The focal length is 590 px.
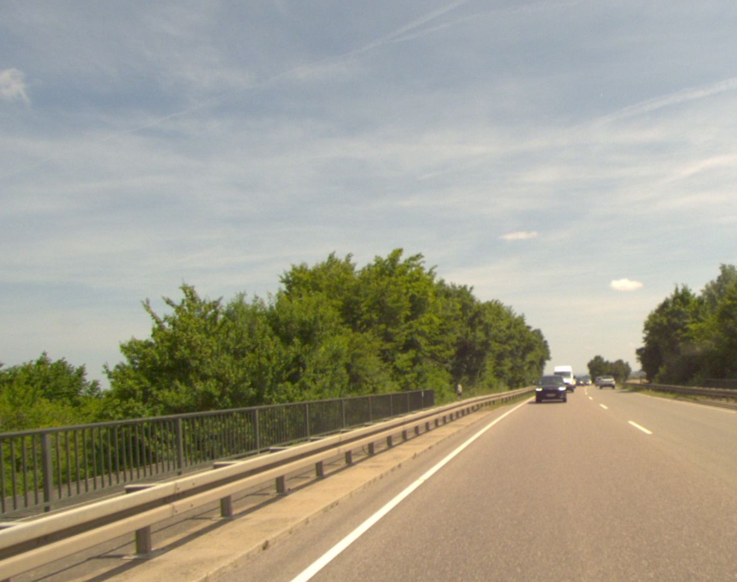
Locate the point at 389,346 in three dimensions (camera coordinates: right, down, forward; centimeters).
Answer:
(113, 258, 2844)

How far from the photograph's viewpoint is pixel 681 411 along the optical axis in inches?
846

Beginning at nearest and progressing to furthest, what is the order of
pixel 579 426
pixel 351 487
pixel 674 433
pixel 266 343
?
pixel 351 487, pixel 674 433, pixel 579 426, pixel 266 343

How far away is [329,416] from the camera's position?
52.1 ft

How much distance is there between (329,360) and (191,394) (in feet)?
16.6

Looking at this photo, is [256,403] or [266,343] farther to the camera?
[266,343]

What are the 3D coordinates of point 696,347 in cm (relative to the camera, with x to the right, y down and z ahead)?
(2649, 408, 4342)

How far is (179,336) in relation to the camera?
67.0 ft

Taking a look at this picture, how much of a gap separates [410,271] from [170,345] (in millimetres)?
15547

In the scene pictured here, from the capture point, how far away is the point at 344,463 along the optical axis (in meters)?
10.5

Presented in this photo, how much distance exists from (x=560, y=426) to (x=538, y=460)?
754 centimetres

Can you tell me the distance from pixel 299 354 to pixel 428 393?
24.5ft

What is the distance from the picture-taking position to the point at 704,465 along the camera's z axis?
880 centimetres

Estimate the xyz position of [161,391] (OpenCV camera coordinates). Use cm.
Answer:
(-587, 314, 2006)

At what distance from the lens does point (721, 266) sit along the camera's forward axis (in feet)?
147

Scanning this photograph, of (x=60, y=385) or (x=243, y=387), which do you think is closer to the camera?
(x=243, y=387)

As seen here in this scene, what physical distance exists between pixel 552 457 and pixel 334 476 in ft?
13.5

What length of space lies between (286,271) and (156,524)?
88.7 ft

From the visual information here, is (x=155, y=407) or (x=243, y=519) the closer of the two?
(x=243, y=519)

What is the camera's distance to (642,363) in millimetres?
66611

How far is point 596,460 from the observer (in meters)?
10.1

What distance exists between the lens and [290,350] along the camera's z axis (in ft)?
68.5

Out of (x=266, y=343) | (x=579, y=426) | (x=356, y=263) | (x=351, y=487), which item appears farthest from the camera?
(x=356, y=263)
